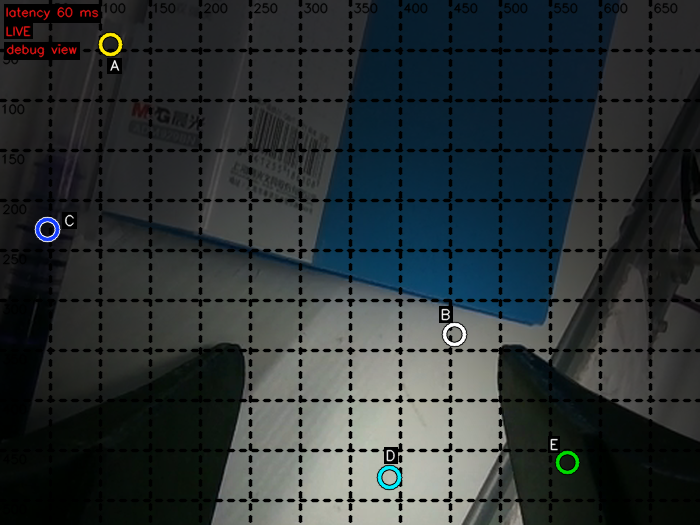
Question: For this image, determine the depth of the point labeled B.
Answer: About 9.2 in from the camera.

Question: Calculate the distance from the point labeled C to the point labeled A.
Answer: Roughly 1.6 in in a straight line.

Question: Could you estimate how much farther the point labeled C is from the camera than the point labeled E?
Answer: By about 1.0 in.

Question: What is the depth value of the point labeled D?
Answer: Estimated at 8.5 in.

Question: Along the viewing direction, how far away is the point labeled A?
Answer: Somewhere near 4.8 in.

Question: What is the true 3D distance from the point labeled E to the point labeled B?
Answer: Straight line: 5.8 in.

